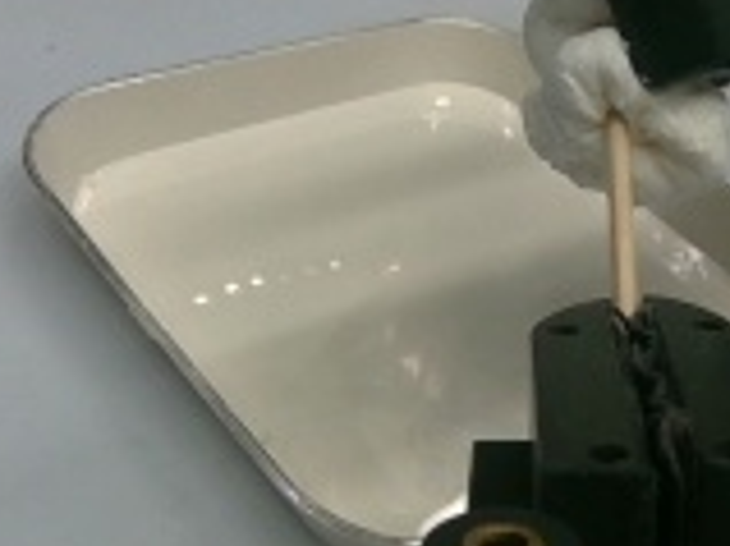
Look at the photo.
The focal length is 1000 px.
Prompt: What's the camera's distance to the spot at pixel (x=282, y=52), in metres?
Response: 0.28 metres, roughly.

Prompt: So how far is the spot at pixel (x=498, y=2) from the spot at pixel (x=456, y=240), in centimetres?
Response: Best guess: 14 centimetres.

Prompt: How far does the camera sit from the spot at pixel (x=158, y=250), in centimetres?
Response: 24 centimetres from the camera.

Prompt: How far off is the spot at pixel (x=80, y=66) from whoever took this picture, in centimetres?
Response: Somewhere near 29 centimetres.

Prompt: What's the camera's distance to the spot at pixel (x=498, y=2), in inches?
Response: Maybe 14 inches.

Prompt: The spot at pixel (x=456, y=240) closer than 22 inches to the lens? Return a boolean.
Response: true

